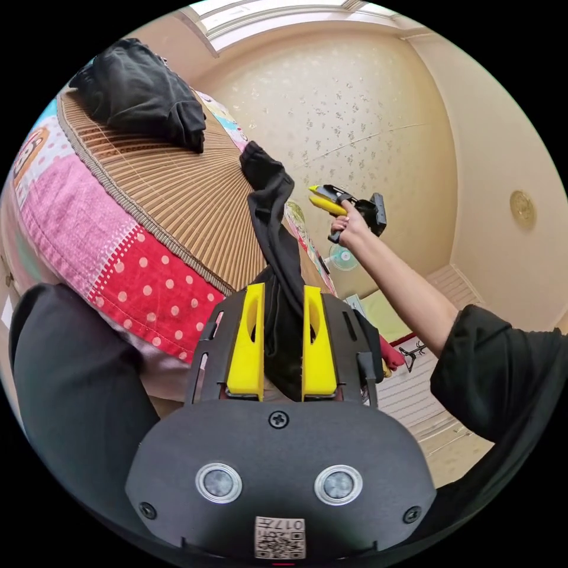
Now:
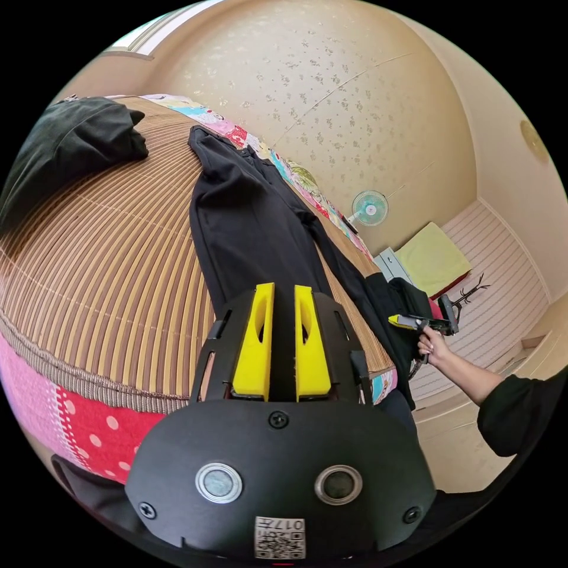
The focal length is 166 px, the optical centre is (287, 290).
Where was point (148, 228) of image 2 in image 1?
[204, 196]
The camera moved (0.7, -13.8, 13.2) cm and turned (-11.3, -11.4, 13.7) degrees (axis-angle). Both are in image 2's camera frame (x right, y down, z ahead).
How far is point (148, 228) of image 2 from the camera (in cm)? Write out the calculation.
Same point in image 1: (204, 196)
Lens distortion: too large to triangulate
Estimated depth ~ 15.6 cm
